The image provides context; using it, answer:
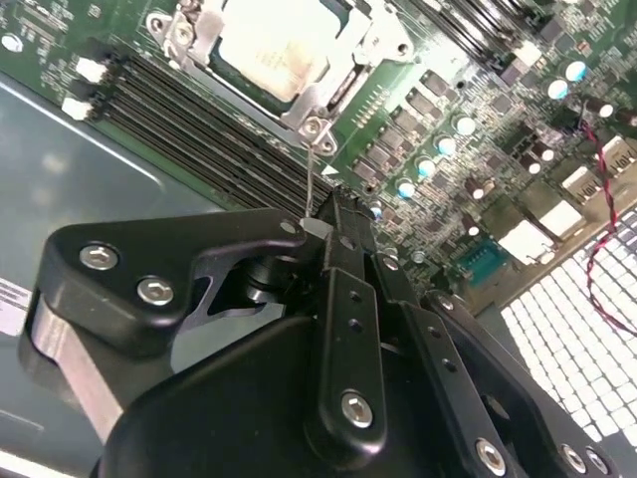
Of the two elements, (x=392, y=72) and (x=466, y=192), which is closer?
(x=392, y=72)

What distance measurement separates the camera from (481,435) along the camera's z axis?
6.8cm

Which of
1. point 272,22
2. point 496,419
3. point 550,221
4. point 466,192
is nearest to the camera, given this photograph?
point 496,419

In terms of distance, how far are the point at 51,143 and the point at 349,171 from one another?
0.150 m

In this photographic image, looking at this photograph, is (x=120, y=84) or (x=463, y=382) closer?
(x=463, y=382)

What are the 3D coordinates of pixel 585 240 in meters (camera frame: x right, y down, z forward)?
(0.124, 0.002, 0.180)

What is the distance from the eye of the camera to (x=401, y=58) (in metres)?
0.176

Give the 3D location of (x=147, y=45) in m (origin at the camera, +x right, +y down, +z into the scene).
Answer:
(-0.077, -0.088, 0.179)

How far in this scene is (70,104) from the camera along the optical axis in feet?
0.578

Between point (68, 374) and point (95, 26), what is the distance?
16.9 cm

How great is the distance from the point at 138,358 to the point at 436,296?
3.29 inches

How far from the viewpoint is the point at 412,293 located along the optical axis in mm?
114

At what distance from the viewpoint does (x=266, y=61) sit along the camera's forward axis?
0.566 ft

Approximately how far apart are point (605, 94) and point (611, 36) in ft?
0.081

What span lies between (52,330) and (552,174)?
0.702 ft

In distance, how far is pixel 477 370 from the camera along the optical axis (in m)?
0.100

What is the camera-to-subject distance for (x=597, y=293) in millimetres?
164

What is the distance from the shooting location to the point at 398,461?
6.4cm

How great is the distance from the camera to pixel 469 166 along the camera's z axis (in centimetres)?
20.2

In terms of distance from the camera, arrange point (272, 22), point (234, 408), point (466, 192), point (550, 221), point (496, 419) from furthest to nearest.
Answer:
point (466, 192), point (550, 221), point (272, 22), point (496, 419), point (234, 408)

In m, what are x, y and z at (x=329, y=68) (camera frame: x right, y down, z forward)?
(0.006, -0.075, 0.175)

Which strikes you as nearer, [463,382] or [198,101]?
[463,382]

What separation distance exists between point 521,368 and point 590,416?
0.229 ft
